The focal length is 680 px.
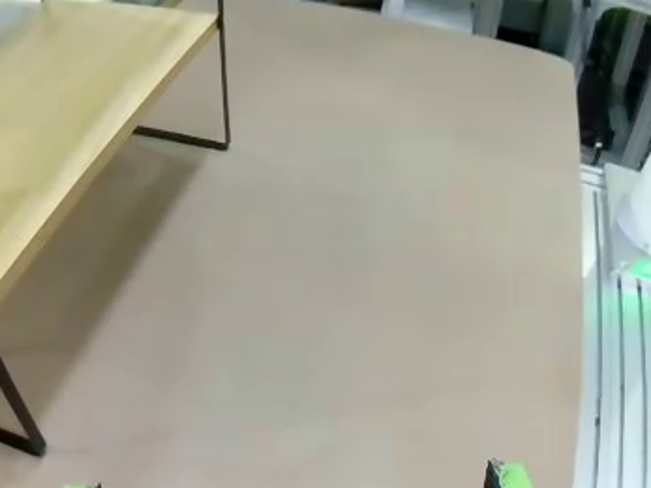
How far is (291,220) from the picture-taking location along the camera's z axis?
2.187 feet

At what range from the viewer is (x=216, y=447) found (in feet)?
1.597

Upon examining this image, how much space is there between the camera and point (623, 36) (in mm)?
2249

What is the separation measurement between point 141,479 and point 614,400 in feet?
1.736

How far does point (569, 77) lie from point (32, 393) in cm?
81.9

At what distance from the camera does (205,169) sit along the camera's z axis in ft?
2.342

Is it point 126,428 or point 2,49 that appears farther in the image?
point 2,49

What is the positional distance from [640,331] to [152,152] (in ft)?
2.043

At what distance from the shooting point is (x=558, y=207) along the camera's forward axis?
72.2 centimetres

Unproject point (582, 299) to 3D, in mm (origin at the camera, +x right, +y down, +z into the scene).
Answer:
(250, 50, 629)

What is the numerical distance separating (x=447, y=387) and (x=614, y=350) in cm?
33.4

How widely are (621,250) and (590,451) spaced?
0.323m

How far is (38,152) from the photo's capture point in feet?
1.518

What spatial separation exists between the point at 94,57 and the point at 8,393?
309mm

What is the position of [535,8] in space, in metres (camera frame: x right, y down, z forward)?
(0.927, -1.025, 2.767)

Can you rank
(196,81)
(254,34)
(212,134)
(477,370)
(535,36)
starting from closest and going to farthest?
(477,370)
(212,134)
(196,81)
(254,34)
(535,36)

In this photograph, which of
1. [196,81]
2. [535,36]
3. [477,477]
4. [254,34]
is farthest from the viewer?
[535,36]

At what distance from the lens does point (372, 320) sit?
58.7 cm

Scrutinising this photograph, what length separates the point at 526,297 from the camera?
0.623 meters

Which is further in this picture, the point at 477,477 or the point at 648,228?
the point at 648,228

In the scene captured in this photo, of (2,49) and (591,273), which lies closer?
(2,49)

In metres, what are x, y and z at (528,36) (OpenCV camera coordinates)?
(0.836, -0.845, 2.624)

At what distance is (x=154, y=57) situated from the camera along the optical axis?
0.563 meters
